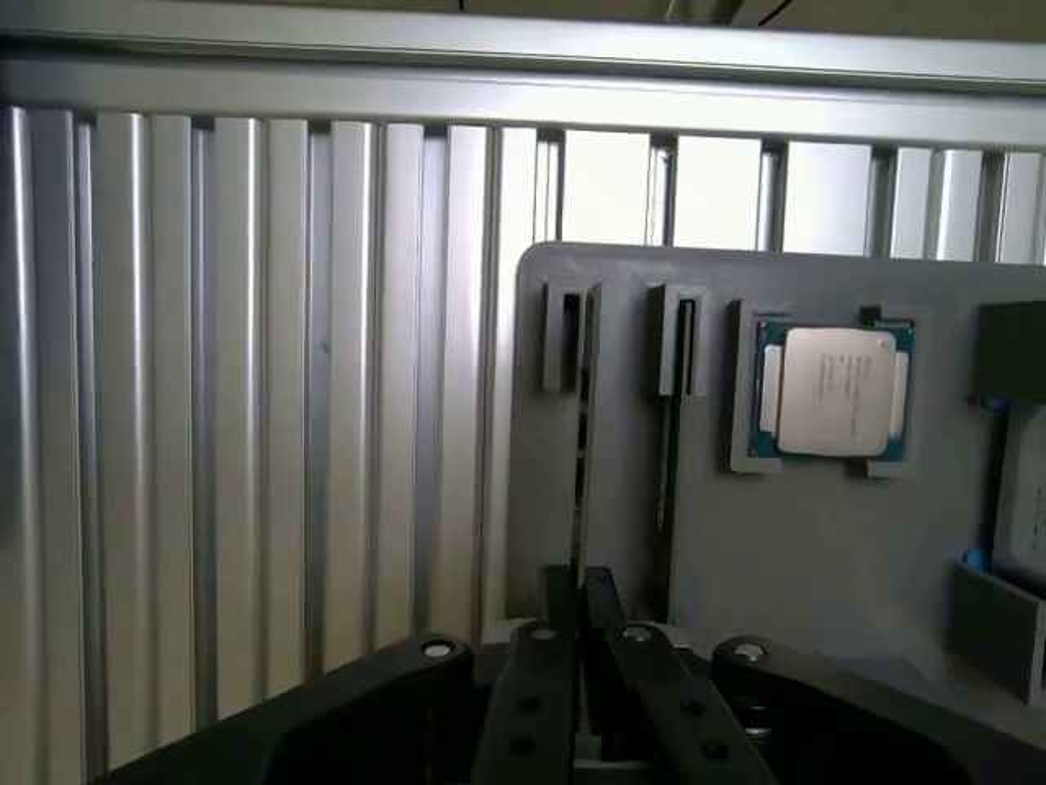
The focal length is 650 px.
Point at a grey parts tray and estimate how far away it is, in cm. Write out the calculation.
Position in the image: (822, 555)
Opposite edges: (512, 444), (995, 472)
Apparent size = √((995 − 512)² + (472 − 444)²) = 484 px
Actual size ≈ 17.1 cm
Depth = focal length × actual size ÷ apparent size = 650 × 17.1 ÷ 484 = 23.0 cm
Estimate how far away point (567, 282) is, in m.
0.217
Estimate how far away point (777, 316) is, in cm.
21.1
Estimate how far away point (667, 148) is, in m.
0.226
